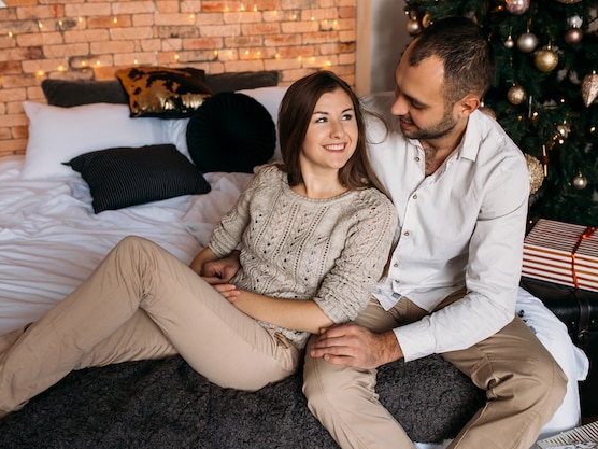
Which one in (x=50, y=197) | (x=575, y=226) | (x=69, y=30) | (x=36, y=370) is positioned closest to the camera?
(x=36, y=370)

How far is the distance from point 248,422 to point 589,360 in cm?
115

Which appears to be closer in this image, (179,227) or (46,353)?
(46,353)

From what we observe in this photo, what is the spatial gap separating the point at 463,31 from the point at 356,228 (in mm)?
543

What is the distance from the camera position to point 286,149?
1498 mm

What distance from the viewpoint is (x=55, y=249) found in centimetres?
197

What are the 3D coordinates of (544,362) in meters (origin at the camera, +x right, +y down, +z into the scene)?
(0.56, 0.32, 1.29)

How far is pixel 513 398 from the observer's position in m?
1.25

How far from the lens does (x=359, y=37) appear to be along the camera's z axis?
339cm

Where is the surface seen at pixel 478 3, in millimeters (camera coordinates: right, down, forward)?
(669, -823, 2104)

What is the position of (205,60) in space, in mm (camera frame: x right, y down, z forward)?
(-546, -959, 3305)

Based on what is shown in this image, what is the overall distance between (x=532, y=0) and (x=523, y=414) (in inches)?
61.8

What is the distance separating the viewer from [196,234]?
6.82ft

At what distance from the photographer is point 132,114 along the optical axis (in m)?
2.73

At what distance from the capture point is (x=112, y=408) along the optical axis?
1.26m

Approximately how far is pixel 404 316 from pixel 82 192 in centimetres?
160

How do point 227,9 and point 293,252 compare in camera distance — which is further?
point 227,9

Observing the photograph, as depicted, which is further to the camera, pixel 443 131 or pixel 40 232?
pixel 40 232

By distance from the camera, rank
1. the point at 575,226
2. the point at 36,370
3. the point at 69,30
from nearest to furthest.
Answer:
the point at 36,370
the point at 575,226
the point at 69,30

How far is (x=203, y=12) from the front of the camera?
3213 mm

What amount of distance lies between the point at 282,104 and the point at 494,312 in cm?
74

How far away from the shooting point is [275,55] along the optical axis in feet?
11.1

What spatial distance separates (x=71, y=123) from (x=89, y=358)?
163 centimetres
